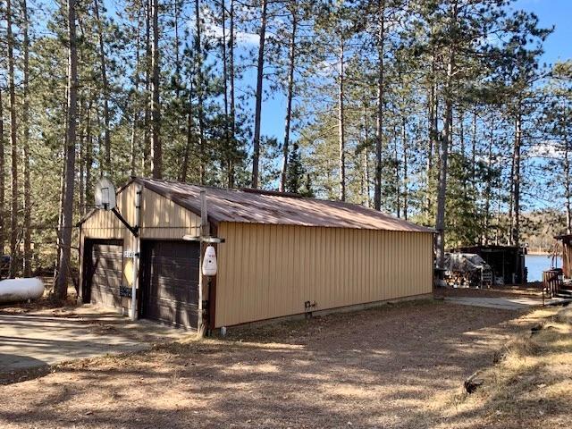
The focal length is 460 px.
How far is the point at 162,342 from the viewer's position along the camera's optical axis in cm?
815

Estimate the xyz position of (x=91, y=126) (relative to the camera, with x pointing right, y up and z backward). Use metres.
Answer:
(-7.06, 3.20, -16.78)

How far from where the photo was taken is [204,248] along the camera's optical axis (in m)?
8.63

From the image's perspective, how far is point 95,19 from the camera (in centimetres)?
1638

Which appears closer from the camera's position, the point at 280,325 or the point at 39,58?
the point at 280,325

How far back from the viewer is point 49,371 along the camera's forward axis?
6418mm

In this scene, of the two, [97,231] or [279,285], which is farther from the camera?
[97,231]

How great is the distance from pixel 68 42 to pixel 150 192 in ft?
17.2

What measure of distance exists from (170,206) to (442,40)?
11.8m

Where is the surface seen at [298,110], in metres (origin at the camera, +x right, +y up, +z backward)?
(0.62, 5.00, -22.17)

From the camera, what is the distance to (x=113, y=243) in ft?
38.2

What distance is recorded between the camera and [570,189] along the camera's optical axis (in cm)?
2761

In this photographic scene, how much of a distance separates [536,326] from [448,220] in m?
15.7

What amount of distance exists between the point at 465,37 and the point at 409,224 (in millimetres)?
7456

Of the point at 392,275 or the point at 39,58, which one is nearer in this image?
the point at 392,275

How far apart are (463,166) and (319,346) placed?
18.1 meters

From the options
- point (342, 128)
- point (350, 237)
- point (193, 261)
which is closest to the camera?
point (193, 261)

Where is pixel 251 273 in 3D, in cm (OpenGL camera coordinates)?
(-69, -117, -926)

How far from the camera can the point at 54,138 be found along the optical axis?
14844mm

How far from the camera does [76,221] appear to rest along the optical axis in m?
19.0

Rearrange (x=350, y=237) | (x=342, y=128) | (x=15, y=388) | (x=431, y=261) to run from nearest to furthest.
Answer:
(x=15, y=388) → (x=350, y=237) → (x=431, y=261) → (x=342, y=128)

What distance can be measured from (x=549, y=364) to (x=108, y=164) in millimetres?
15814

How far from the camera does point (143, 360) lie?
275 inches
